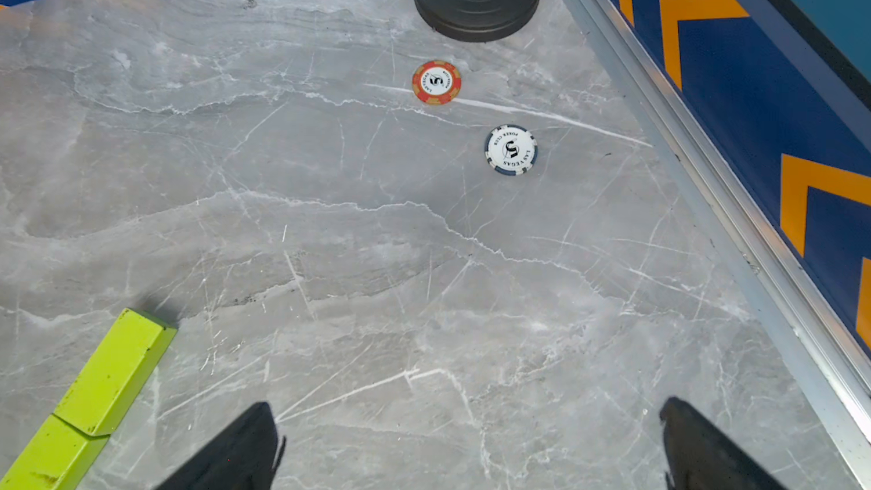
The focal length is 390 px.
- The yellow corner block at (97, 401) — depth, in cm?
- Around 22.4cm.
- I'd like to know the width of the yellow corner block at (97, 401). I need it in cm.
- Around 3.3cm.
